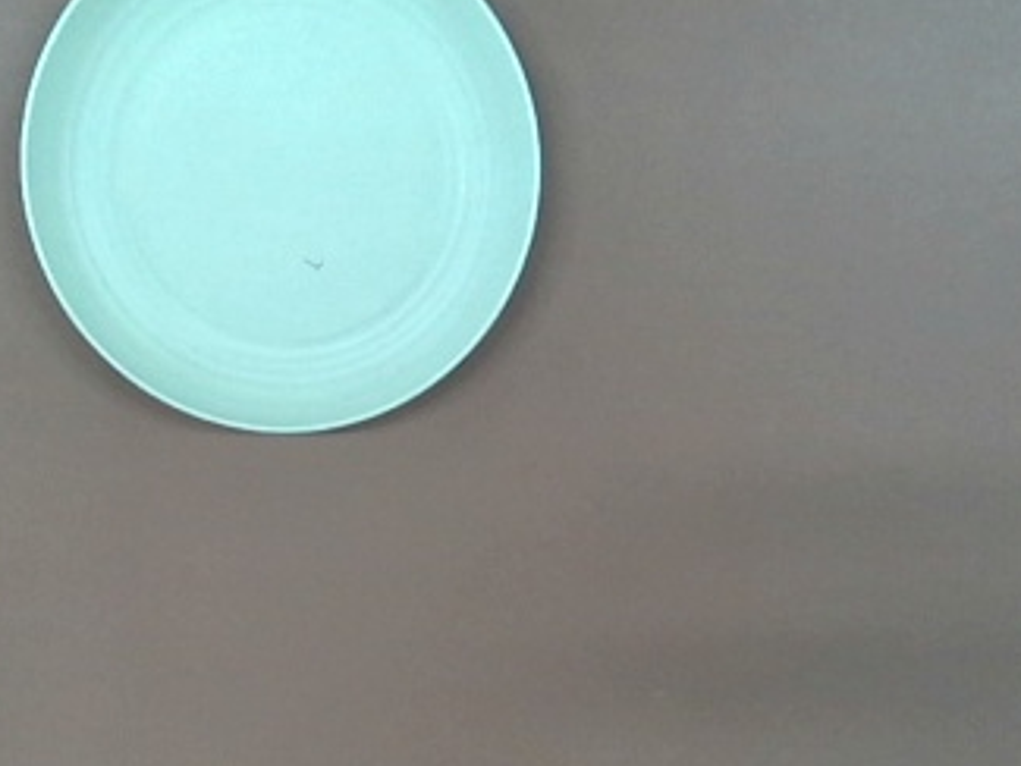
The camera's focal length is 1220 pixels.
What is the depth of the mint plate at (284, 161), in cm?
53.4
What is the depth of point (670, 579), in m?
0.598
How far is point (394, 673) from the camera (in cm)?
61.1
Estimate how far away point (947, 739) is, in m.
0.618
